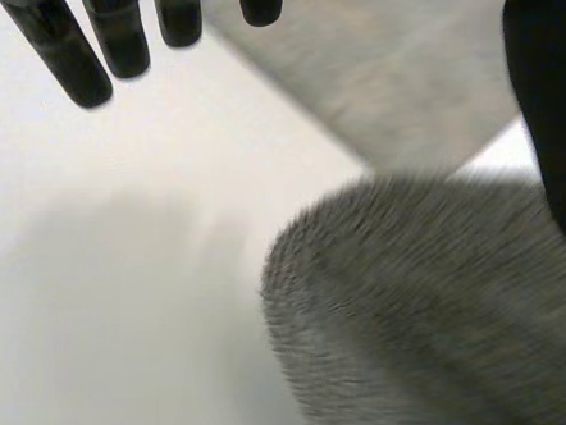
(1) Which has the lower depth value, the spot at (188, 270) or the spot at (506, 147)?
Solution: the spot at (188, 270)
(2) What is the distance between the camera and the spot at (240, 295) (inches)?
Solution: 15.0 inches
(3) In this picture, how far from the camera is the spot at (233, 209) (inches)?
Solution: 15.9 inches
